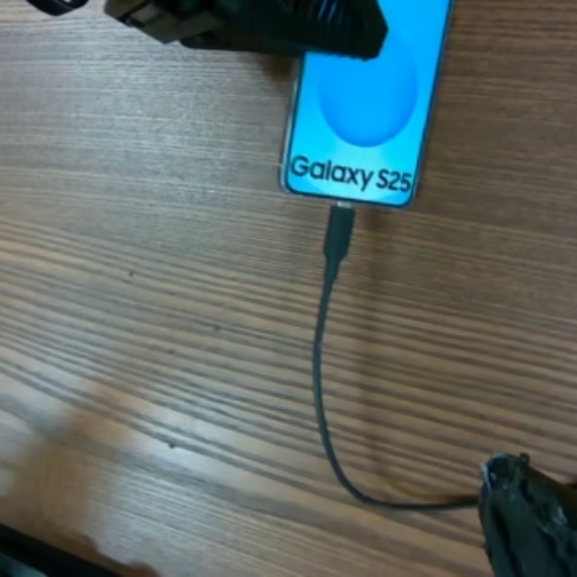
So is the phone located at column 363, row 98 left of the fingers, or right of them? Right.
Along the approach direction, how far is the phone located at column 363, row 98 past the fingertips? About 6.8 in.
